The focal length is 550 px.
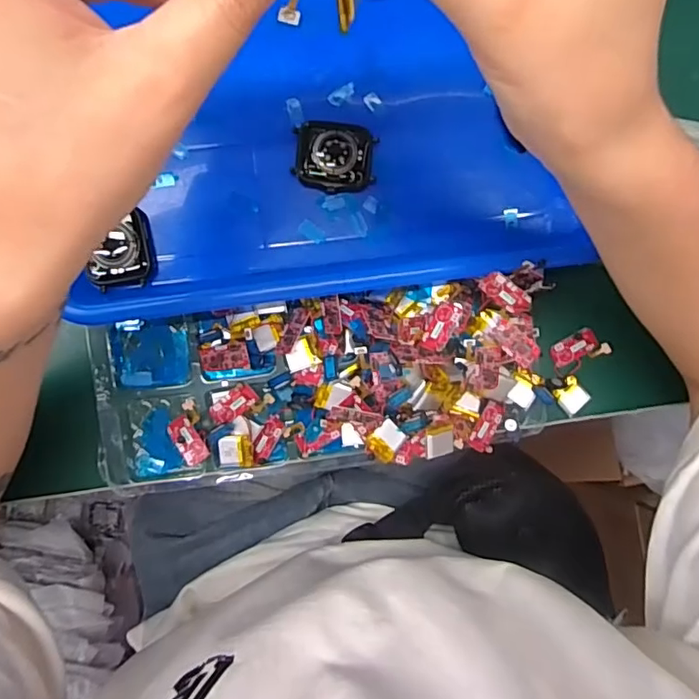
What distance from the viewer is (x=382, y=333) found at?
301 millimetres

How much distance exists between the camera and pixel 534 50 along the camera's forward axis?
0.501 ft

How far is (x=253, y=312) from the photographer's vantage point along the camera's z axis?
325 mm

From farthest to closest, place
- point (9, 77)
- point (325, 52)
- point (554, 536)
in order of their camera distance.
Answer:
point (554, 536) > point (325, 52) > point (9, 77)

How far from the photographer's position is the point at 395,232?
0.324 m

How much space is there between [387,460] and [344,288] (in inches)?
4.06

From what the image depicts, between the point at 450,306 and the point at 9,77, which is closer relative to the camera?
the point at 9,77

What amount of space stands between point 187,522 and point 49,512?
0.483m

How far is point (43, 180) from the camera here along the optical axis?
0.454 feet

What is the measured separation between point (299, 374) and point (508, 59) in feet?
0.667

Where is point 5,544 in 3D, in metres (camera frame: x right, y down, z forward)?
(-0.486, 0.275, 0.781)

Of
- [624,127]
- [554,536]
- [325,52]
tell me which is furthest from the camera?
[554,536]

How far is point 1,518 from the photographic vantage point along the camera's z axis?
2.642ft

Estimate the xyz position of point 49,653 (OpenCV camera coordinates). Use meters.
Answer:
(-0.150, 0.151, 0.276)

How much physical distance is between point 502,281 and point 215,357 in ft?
0.552

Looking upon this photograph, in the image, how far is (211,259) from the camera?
1.058ft

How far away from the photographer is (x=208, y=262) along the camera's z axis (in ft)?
1.056

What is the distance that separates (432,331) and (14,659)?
0.841 ft

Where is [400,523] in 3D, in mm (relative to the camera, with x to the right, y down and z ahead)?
(41, 139, 442)

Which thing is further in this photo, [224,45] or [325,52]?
[325,52]

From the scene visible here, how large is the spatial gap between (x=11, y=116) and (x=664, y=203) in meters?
0.204

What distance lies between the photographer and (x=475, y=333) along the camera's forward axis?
0.324 m

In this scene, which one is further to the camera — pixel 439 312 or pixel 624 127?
pixel 439 312
